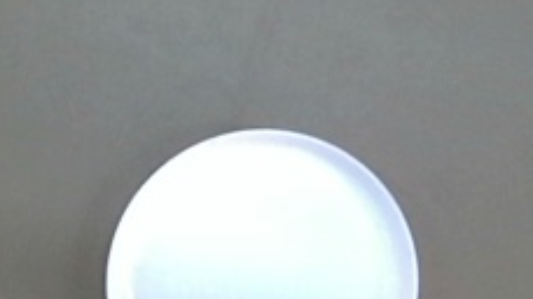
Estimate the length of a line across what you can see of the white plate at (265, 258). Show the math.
Actual span ≈ 18.5 cm
Edge pixels: (108, 283), (417, 283)
Span in the image = 417 − 108 = 309 px
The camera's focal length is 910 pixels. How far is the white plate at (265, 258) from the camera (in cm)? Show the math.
Distance = focal length × actual span ÷ span in the image = 910 × 18.5 ÷ 309 = 54.5 cm
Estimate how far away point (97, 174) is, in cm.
54.8
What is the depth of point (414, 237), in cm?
55.3
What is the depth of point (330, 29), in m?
0.539
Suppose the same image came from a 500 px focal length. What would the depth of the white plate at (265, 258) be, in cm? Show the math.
Distance = focal length × actual span ÷ span in the image = 500 × 18.5 ÷ 309 = 29.9 cm
